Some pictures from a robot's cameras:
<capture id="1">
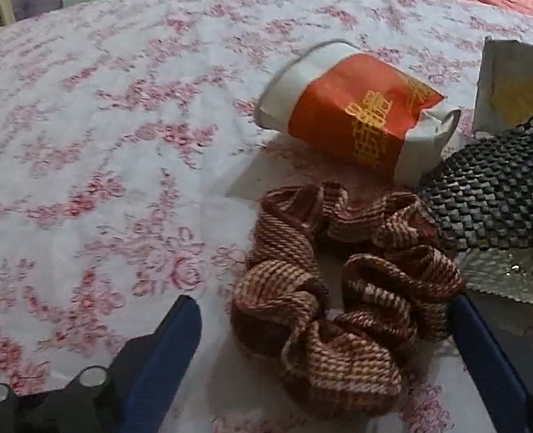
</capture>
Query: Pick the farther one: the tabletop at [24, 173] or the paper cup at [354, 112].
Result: tabletop
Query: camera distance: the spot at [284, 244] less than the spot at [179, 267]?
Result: yes
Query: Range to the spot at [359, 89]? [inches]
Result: 6.6
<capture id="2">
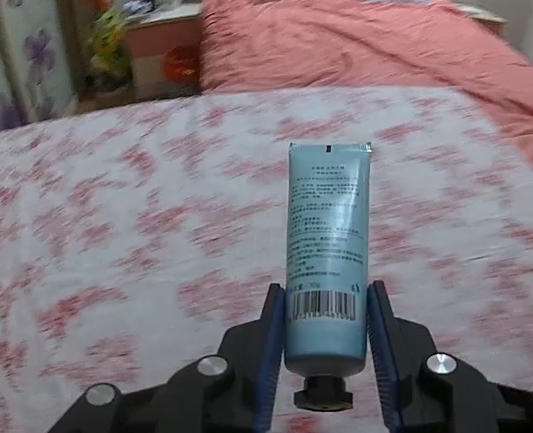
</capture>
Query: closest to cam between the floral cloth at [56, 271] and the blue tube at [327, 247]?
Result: blue tube
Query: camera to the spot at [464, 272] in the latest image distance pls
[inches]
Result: 9.4
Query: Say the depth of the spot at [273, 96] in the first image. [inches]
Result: 6.7
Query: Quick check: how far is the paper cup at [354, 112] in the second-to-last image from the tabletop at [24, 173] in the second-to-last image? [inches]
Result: 8.0
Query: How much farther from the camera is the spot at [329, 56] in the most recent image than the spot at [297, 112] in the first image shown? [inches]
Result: 39.1
